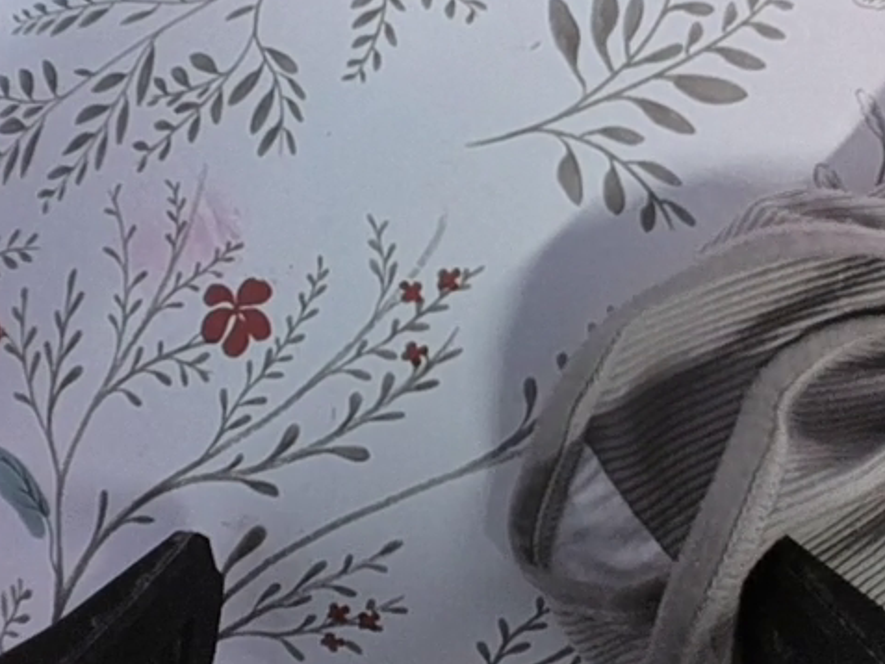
The gripper should point straight at the ribbed grey cloth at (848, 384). How far must it move in each in-plane direction?
(A) right 6 centimeters and down 3 centimeters (B) right 6 centimeters and up 3 centimeters (C) left 6 centimeters and up 3 centimeters (D) left 6 centimeters and down 3 centimeters

(B) right 6 centimeters and up 3 centimeters

